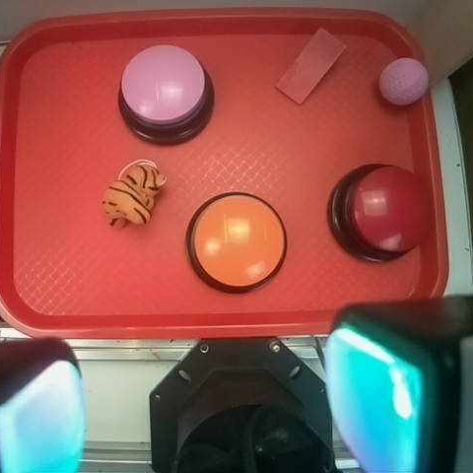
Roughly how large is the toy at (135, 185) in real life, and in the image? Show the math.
True size ≈ 6.4 cm
Endpoints: (118, 227), (145, 161)
Size in the image = √((145 - 118)² + (227 - 161)²) = 71 px
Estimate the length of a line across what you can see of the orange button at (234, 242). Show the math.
True size ≈ 8.3 cm
Endpoints: (187, 242), (286, 242)
Size in the image = 286 - 187 = 99 px
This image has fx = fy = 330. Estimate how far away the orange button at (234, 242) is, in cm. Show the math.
Distance = focal length · true size / size in the image = 330 · 8.3 / 99 = 27.7 cm
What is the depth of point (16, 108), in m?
0.303
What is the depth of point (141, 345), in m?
0.300
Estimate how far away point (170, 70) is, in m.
0.275
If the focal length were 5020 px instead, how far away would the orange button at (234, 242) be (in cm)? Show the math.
Distance = focal length · true size / size in the image = 5020 · 8.3 / 99 = 420.9 cm
